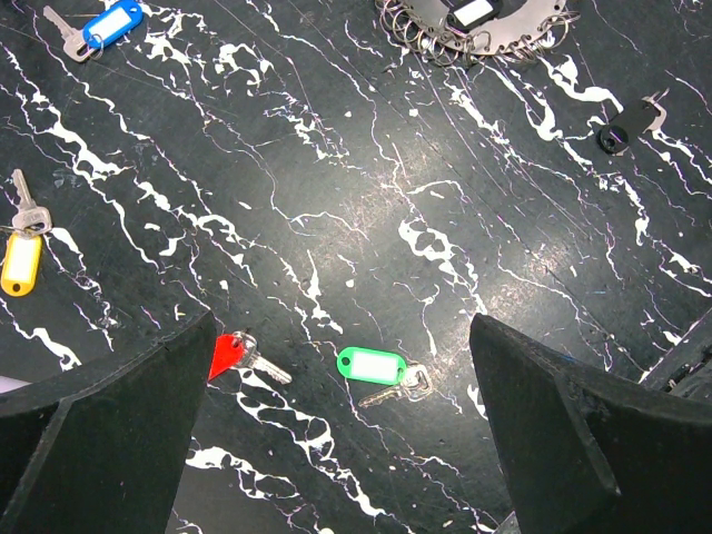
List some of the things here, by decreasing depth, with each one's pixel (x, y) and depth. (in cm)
1. round metal key holder: [427, 28], 32.8 cm
2. key with blue tag: [124, 16], 32.7 cm
3. key with black tag: [643, 115], 32.7 cm
4. key with yellow tag: [20, 268], 31.0 cm
5. key with red tag: [238, 349], 30.8 cm
6. key with green tag: [354, 363], 30.6 cm

